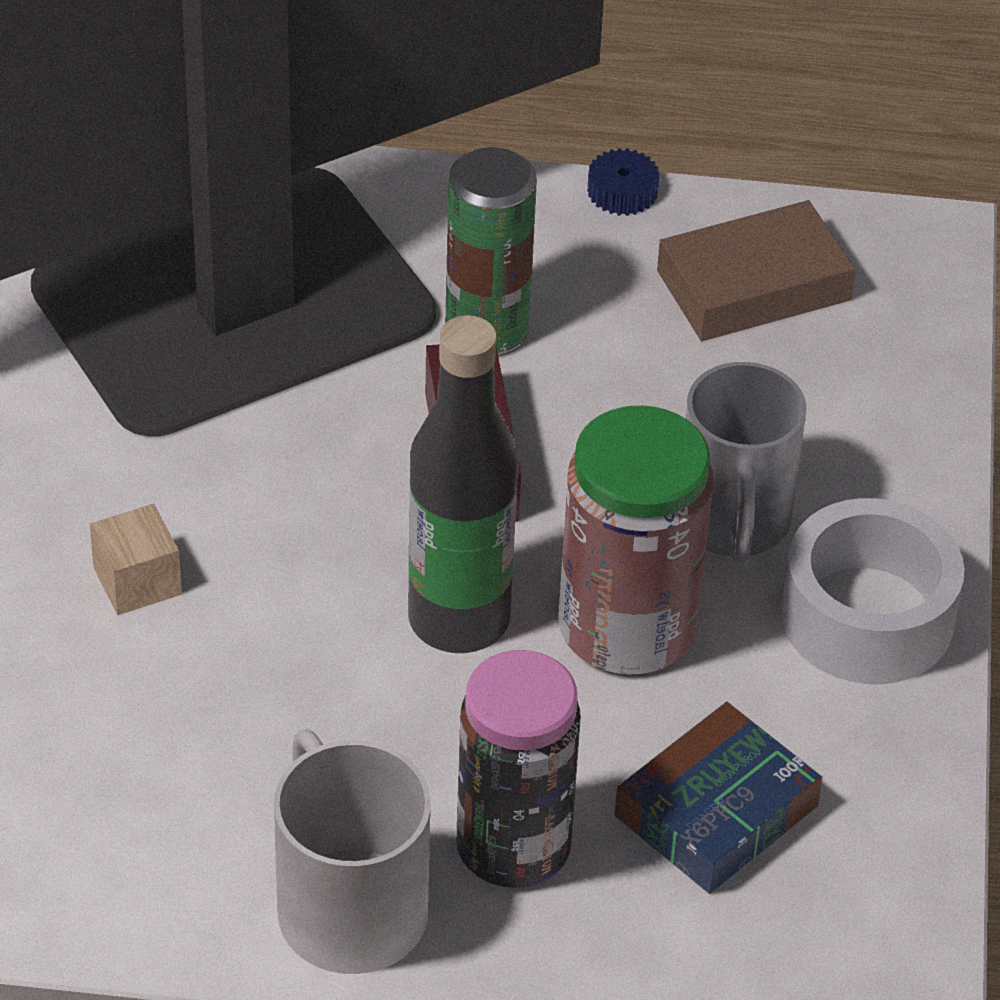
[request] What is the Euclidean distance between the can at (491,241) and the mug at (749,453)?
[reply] 0.7 feet
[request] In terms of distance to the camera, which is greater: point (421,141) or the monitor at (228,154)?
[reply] point (421,141)
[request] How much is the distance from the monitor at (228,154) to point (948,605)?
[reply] 1.6 feet
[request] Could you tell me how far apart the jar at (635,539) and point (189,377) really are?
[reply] 1.2 feet
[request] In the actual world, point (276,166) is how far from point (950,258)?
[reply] 1.5 feet
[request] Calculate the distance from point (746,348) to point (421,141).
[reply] 4.3 feet
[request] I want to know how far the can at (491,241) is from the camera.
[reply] 6.8 feet
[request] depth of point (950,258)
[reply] 7.3 feet
